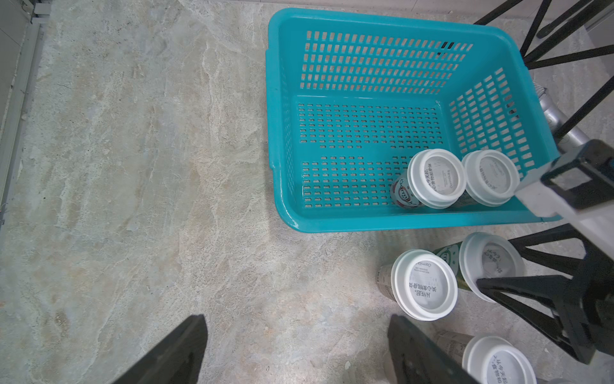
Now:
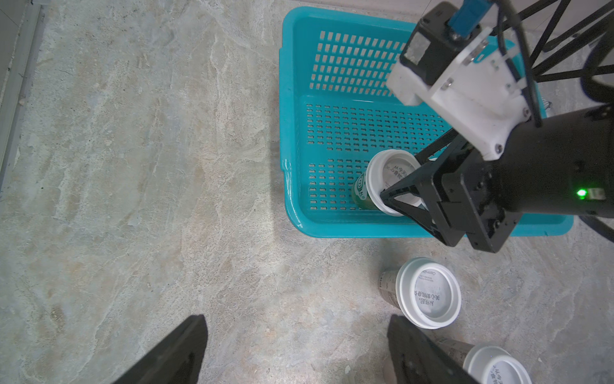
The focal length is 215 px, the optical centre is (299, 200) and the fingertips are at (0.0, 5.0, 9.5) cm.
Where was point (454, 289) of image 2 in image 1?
[450, 279]
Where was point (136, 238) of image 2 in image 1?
[135, 242]
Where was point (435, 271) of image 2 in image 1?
[430, 263]
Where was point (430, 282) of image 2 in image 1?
[426, 274]
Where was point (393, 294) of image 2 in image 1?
[389, 287]
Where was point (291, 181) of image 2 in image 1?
[281, 180]
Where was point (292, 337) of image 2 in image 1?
[291, 334]
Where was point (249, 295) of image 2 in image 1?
[247, 294]
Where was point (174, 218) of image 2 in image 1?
[171, 222]
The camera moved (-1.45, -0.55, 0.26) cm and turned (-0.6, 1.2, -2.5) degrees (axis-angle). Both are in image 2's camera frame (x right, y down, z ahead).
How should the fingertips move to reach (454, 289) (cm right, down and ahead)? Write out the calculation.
Same point in image 1: (450, 279)
Lens distortion: small
Without the rotation = (450, 279) rotated by (0.6, -1.2, 2.5) degrees = (439, 282)
Shift in x = 439 − 454 = -15 px
Pixels from centre = 439 − 299 = 140 px
Depth = (focal length × move right − pixels from centre × move ahead) ÷ shift = (215 × (-1.45) − 140 × 0.26) ÷ (-15) = (-311.75 − 36.4) ÷ (-15) = -348.15 ÷ (-15) = 23.2 cm
Right of the camera ≈ 16.8 cm
Down from the camera ≈ 9.0 cm
Offset = (right, down, depth) − fingertips = (16.8, 9.0, 23.2) − (0.0, 5.0, 9.5) = (16.8, 4.0, 13.7) cm
Between the fingers? no
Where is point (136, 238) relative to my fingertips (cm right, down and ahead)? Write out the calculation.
Same point in image 1: (135, 242)
Lens distortion: small
Without the rotation = (135, 242) rotated by (0.6, -1.2, 2.5) degrees = (126, 233)
Shift in x = 126 − 136 = -10 px
Pixels from centre = 126 − 299 = -173 px
Depth = (focal length × move right − pixels from centre × move ahead) ÷ shift = (215 × (-1.45) − (-173) × 0.26) ÷ (-10) = (-311.75 − (-44.98)) ÷ (-10) = -266.77 ÷ (-10) = 26.7 cm
Right of the camera ≈ -20.2 cm
Down from the camera ≈ 4.4 cm
Offset = (right, down, depth) − fingertips = (-20.2, 4.4, 26.7) − (0.0, 5.0, 9.5) = (-20.2, -0.6, 17.2) cm
Between the fingers? no
